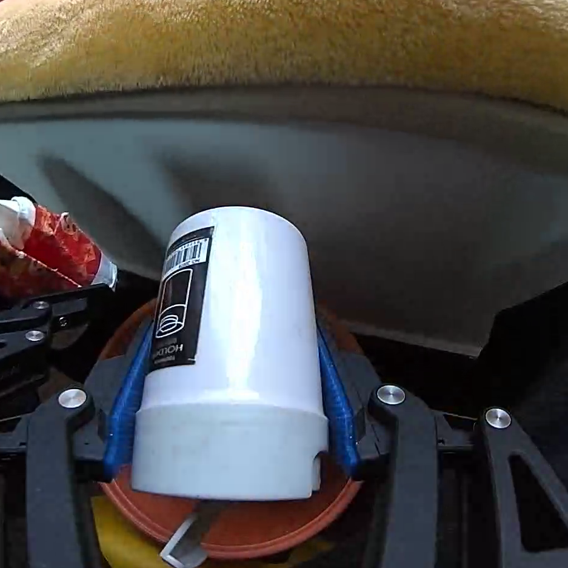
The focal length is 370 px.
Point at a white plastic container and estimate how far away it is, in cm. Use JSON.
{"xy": [231, 423], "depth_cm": 7.1}
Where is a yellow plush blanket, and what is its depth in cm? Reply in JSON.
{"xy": [349, 2], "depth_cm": 11.5}
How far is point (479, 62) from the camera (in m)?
0.106
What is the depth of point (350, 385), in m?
0.085
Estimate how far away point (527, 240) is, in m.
0.198
